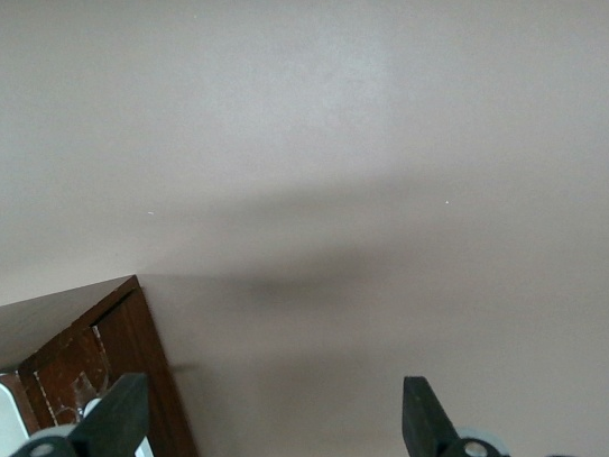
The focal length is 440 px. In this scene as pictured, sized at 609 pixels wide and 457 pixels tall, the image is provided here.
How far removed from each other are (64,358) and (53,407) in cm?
3.7

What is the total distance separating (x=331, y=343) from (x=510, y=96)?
340mm

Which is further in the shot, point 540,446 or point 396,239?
point 540,446

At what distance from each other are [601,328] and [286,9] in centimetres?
50.9

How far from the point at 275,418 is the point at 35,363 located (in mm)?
311

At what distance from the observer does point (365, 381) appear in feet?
1.750

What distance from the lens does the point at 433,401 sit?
130mm

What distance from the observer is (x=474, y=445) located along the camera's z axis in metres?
0.107

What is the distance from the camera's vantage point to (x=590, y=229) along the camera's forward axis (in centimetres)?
48.6

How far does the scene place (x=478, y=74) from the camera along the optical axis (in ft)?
1.480

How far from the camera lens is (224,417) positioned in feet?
1.797

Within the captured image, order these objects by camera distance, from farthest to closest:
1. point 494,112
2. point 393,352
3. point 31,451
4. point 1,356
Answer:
point 393,352
point 494,112
point 1,356
point 31,451

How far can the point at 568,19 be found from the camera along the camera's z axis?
43.8 cm

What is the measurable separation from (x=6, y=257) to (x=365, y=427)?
0.478 meters

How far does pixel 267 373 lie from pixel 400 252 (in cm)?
21.9

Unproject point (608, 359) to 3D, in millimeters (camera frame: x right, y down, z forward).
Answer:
(365, 158, 522)

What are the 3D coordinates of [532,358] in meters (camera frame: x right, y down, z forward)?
(0.274, 0.157, 0.523)

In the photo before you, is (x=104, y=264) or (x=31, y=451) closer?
(x=31, y=451)

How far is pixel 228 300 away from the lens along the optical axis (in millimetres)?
512

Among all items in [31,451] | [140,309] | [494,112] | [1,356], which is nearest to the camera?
[31,451]

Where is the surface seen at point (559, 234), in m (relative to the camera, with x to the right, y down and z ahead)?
(0.287, 0.006, 0.488)

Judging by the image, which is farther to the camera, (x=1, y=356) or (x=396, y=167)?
(x=396, y=167)

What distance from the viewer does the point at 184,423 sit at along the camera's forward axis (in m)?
0.534
